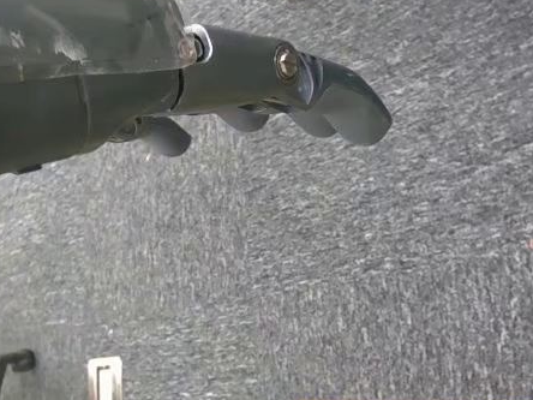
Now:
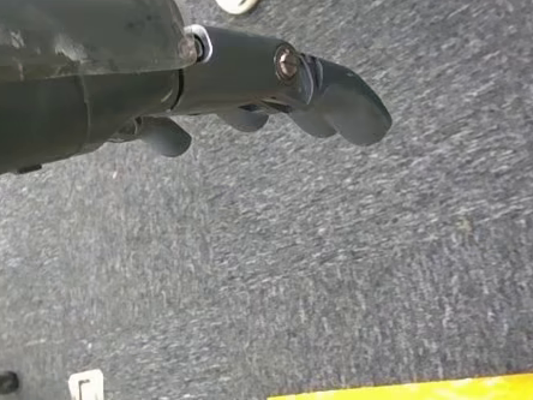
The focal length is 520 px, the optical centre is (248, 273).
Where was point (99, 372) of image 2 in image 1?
[118, 360]
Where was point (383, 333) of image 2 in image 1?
[429, 351]
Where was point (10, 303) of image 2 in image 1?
[31, 280]
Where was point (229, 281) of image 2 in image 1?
[263, 280]
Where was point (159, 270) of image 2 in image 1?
[188, 261]
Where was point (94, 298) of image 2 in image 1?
[118, 283]
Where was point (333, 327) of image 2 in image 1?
[373, 339]
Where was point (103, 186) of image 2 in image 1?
[135, 169]
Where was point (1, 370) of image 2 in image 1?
[19, 347]
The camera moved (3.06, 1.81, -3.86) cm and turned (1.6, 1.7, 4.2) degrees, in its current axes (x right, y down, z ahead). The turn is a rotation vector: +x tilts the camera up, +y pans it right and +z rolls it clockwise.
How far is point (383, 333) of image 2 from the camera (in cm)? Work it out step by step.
Same point in image 1: (429, 351)
Lens distortion: small
Without the rotation = (429, 351) rotated by (-1.6, -1.7, -4.2) degrees = (418, 352)
Parallax in x = 418 - 383 = 35 px
Pixels from centre = 418 - 248 = 170 px
Depth = (focal length * move right - pixels from centre * move ahead) / parallax = (520 * 3.06 - 170 * (-3.86)) / 35 = (1591.2 - (-656.2)) / 35 = 2247.4 / 35 = 64.2 cm
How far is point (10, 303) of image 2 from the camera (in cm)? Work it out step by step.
Same point in image 1: (31, 280)
Lens distortion: small
Without the rotation = (31, 280) rotated by (-1.6, -1.7, -4.2) degrees = (14, 311)
Parallax in y = 311 - 303 = 8 px, too small to triangulate
Depth: about 129.6 cm
